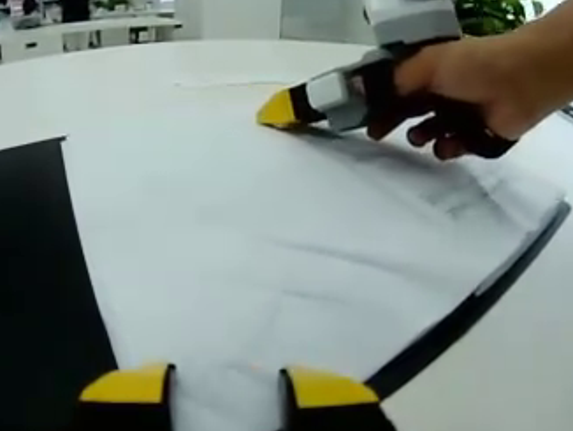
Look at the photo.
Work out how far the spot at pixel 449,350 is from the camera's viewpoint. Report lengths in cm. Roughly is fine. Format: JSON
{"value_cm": 14}
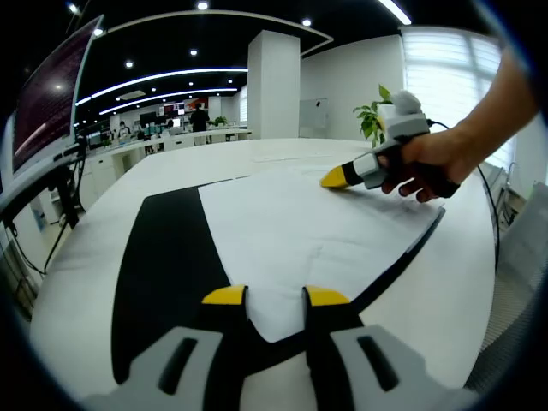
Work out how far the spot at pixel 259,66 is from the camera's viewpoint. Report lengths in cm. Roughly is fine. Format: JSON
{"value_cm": 225}
